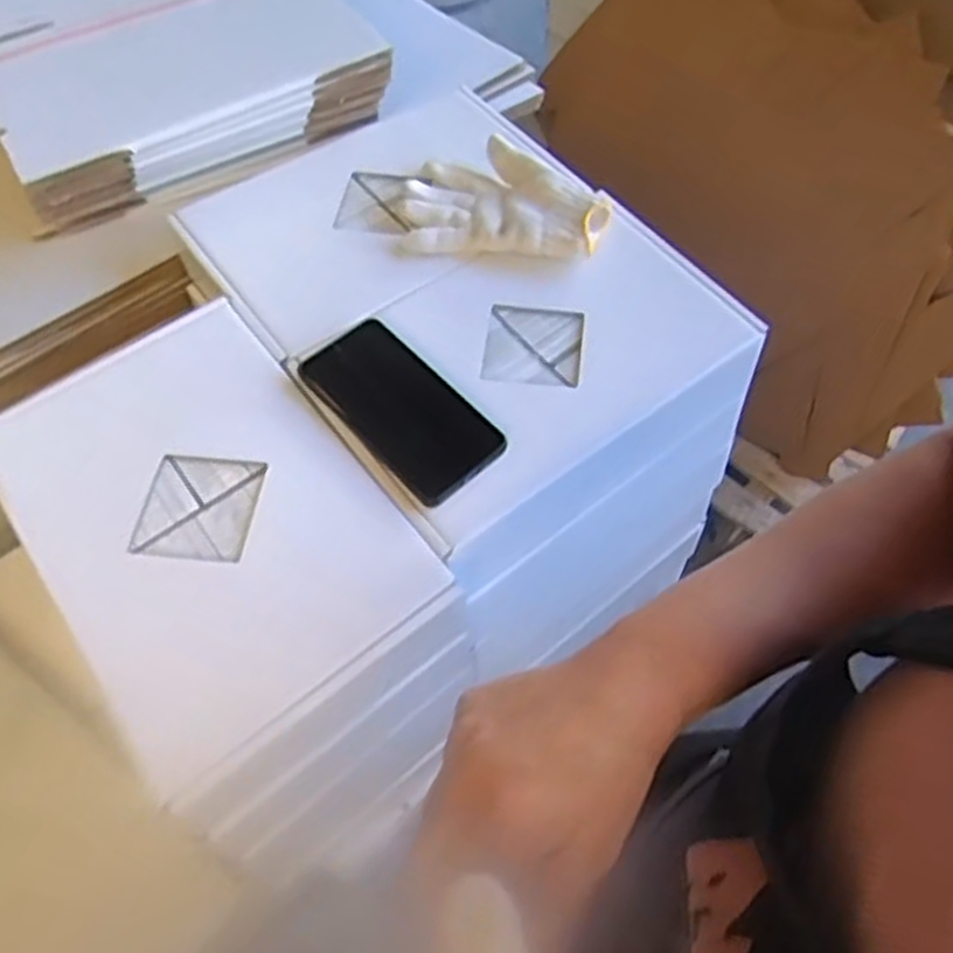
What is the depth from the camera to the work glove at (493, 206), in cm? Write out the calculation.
Edge pixels: (400, 204), (612, 211)
Physical size across the view ≈ 20.3 cm
Apparent size = √((612 − 400)² + (211 − 204)²) = 212 px
Focal length ≈ 900 px
Distance from the camera = focal length × physical size ÷ apparent size = 900 × 20.3 ÷ 212 = 86.2 cm
